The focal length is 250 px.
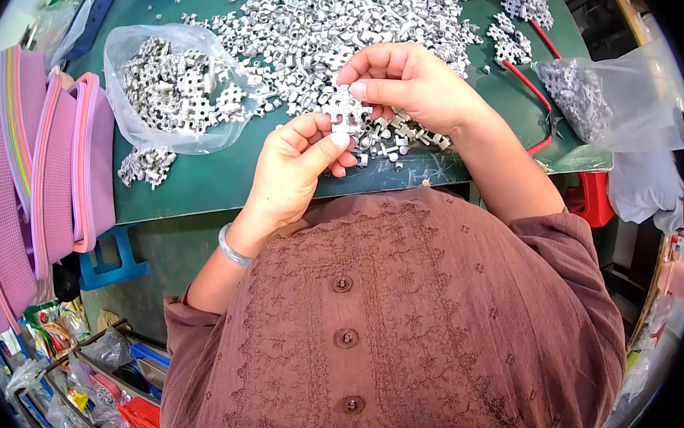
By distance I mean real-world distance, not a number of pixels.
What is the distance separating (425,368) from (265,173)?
0.19 metres

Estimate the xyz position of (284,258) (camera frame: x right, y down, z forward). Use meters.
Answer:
(-0.043, 0.033, 0.180)

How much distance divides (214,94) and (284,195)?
20.3 cm

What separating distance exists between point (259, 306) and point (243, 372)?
49 mm

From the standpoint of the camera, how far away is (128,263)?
929 millimetres

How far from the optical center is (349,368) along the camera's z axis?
0.13 metres

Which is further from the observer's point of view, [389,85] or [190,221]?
[190,221]

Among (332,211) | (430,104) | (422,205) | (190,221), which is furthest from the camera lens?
(190,221)

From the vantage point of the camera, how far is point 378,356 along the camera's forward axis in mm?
129

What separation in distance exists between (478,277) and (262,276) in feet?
0.50

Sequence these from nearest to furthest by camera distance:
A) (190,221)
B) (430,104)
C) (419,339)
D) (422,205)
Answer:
(419,339) < (430,104) < (422,205) < (190,221)

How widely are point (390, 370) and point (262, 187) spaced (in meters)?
0.17

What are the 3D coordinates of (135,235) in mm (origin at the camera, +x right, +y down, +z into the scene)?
(-1104, 128, 980)

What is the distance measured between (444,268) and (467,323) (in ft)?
0.13

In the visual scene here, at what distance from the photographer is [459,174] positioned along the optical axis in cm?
27.9

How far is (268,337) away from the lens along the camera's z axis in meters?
0.14

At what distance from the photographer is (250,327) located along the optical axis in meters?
0.15

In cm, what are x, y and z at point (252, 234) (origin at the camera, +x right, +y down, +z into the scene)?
(-8.1, 1.9, 21.4)

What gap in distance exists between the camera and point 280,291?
0.529ft

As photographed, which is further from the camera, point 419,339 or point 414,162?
point 414,162

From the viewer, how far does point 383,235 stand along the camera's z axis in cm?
18.0

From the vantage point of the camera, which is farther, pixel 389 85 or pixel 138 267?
pixel 138 267

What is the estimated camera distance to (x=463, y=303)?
0.14m
